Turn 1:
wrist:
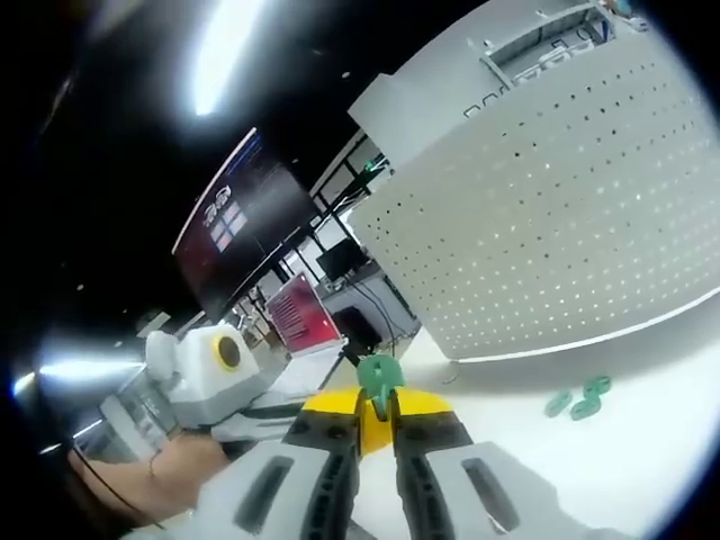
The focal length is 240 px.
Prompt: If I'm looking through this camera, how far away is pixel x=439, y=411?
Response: Approximately 8.7 cm.

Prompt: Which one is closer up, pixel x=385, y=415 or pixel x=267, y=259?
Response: Pixel x=385, y=415 sits closer.

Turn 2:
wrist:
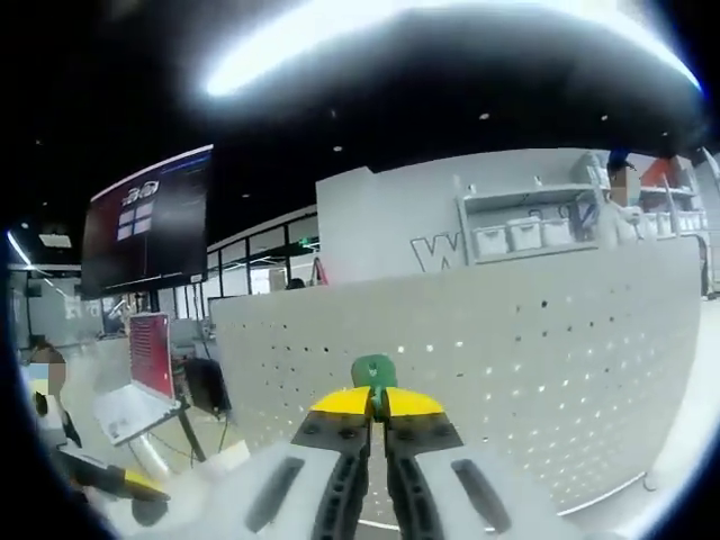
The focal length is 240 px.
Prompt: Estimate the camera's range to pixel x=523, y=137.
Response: Around 214.6 cm.

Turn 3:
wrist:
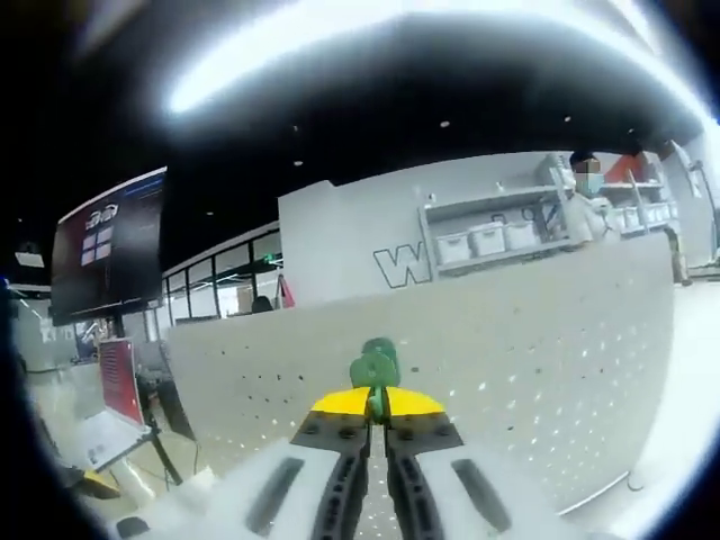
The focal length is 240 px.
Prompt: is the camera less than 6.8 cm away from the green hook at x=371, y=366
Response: no

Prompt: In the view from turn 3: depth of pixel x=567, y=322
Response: Estimated at 14.8 cm.

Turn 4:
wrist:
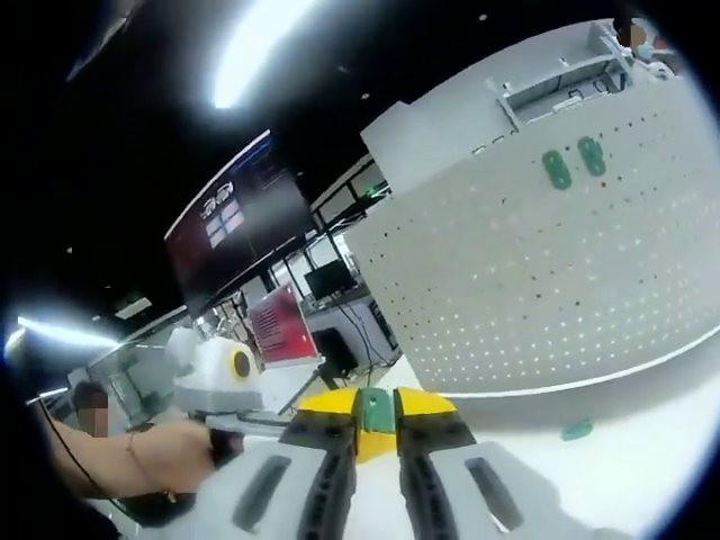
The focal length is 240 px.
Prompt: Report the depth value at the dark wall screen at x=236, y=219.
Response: I'd say 58.7 cm.

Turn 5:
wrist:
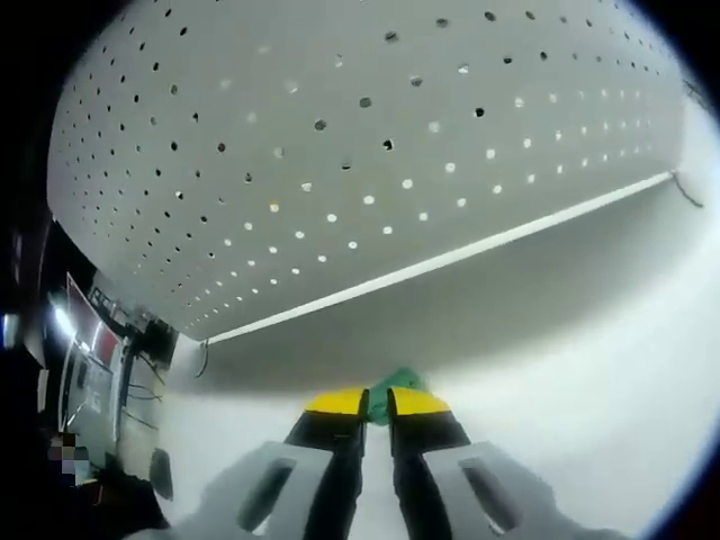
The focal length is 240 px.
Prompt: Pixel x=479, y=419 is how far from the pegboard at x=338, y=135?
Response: It comes to 16.7 cm.

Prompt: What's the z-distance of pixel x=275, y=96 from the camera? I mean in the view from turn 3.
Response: Estimated at 141.9 cm.

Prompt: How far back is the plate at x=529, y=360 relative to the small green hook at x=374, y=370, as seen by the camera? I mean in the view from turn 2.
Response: by 3.6 cm

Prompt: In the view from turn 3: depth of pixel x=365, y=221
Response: It's about 280.1 cm away.

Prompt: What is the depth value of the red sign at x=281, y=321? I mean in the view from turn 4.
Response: Maybe 70.5 cm.

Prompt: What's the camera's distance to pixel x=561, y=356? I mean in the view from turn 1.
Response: It's roughly 28.4 cm from the lens.

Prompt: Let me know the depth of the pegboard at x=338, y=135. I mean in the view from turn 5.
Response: Roughly 10.2 cm.

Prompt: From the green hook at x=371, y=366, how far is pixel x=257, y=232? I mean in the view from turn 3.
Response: Roughly 428.0 cm.

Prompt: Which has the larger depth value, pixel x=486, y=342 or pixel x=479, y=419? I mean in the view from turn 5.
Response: Pixel x=486, y=342.

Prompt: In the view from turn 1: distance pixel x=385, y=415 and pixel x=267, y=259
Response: I'd say 60.3 cm.

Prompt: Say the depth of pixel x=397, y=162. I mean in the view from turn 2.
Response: Looks like 276.3 cm.

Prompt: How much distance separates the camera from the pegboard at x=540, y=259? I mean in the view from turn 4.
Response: 23.6 cm.

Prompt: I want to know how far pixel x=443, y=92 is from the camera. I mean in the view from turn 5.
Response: 8.4 cm, roughly.

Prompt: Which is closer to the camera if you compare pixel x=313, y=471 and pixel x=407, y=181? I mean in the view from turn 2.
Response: Going with pixel x=313, y=471.

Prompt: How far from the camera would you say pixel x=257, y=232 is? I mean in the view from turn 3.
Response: The camera is 377.9 cm from pixel x=257, y=232.

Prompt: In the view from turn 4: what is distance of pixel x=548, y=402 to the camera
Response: Somewhere near 25.9 cm.

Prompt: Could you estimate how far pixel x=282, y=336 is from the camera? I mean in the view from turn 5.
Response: The camera is 21.8 cm from pixel x=282, y=336.

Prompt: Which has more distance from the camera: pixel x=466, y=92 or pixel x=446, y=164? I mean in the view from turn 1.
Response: Pixel x=466, y=92, by depth.

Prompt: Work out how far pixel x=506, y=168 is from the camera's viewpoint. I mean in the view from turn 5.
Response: Somewhere near 11.5 cm.

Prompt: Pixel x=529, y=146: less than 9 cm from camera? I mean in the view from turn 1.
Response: no

